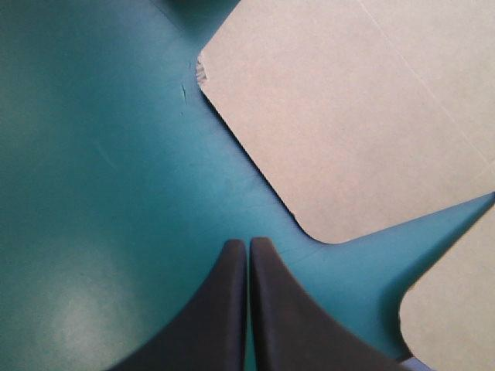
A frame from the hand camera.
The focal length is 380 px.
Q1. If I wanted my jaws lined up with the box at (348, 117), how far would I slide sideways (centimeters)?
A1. Probably 5.6 centimeters to the right.

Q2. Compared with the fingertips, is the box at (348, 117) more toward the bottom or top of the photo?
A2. The box at (348, 117) is closer to the top edge than the fingertips.

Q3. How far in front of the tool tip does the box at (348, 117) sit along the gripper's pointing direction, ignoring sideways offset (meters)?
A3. Around 0.103 meters to go.

